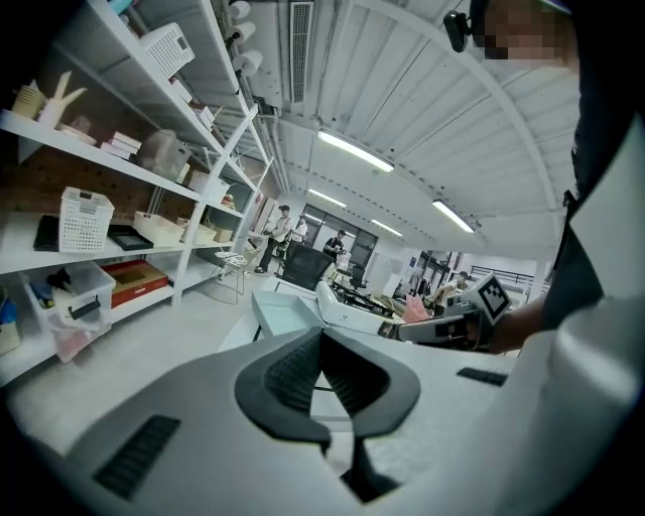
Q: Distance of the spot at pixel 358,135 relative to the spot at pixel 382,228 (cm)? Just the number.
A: 317.0
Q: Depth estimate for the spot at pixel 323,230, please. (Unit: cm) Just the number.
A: 455.5
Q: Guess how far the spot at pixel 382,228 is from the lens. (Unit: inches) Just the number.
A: 182.6
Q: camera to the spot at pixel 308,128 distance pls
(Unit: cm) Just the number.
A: 193.9
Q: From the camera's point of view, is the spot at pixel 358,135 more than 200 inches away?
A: No.
